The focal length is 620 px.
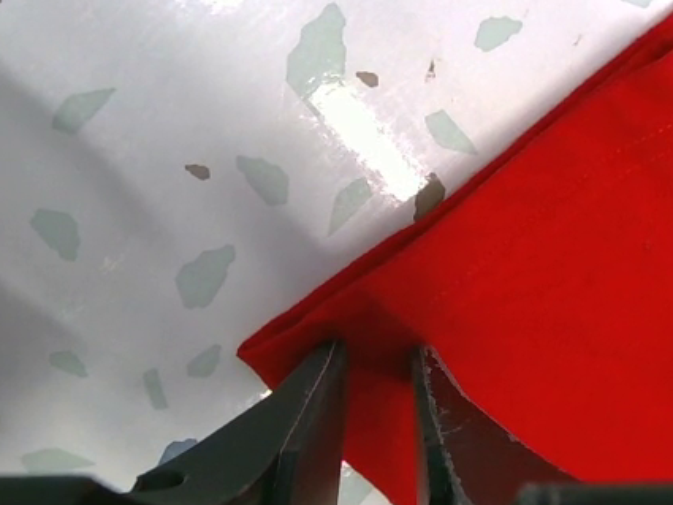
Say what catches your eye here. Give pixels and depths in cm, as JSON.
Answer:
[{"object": "red t-shirt", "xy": [654, 236], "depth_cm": 15.7}]

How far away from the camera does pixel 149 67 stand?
0.129 meters

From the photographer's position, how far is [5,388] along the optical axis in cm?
14.3

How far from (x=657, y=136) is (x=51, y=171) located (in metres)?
0.140

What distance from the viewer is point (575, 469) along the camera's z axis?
17.9 cm

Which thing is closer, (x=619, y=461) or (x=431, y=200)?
(x=431, y=200)

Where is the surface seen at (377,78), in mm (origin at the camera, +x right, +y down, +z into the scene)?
(9, -39, 137)

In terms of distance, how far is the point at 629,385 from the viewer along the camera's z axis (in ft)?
0.565

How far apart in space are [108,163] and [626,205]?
0.124m

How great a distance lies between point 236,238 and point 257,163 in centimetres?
1.7

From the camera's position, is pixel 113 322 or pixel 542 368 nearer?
pixel 113 322

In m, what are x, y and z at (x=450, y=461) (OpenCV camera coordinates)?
(0.015, 0.027, 0.079)

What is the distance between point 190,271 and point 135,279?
0.039 feet

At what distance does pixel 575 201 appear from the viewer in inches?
5.93

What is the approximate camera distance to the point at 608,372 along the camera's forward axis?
0.170m

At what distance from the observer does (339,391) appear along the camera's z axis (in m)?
0.143

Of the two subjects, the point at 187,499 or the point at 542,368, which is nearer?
the point at 187,499

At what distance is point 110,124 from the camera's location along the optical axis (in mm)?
131
